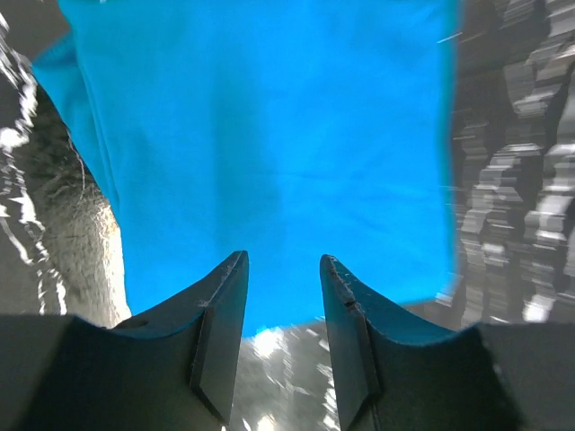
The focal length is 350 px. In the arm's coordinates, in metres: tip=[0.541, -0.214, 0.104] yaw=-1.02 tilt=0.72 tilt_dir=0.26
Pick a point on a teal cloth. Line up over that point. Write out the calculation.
Teal cloth: at (276, 130)
Spot straight below the gripper: (259, 233)
Error right in the image ≈ 0.010 m
Error up in the image ≈ 0.060 m
Image right, in the arm's axes = (cos(yaw), sin(yaw)) = (cos(-1.02), sin(-1.02)) = (0.523, -0.852)
Image up, in the arm's axes = (-sin(yaw), cos(yaw)) = (0.852, 0.523)
Move = error right · image right + error up · image up = 0.010 · (0.523, -0.852) + 0.060 · (0.852, 0.523) = (0.056, 0.023) m
Goal = tip + move = (0.541, -0.214) + (0.056, 0.023) = (0.597, -0.191) m
Distance to move = √(0.056² + 0.023²) = 0.061 m
Lined up before moving (within 0.02 m)? 0.061 ≥ 0.02, so no
